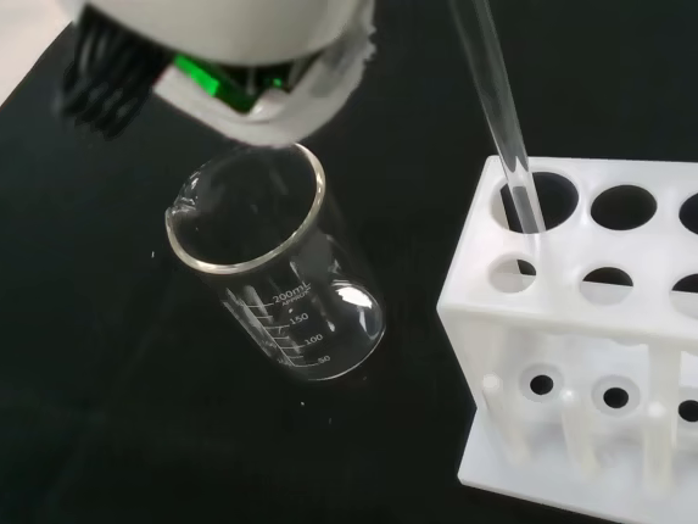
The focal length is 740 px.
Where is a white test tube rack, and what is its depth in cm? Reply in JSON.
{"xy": [630, 330], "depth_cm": 22.8}
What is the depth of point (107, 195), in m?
0.480
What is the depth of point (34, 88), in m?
0.580
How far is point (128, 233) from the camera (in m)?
0.454
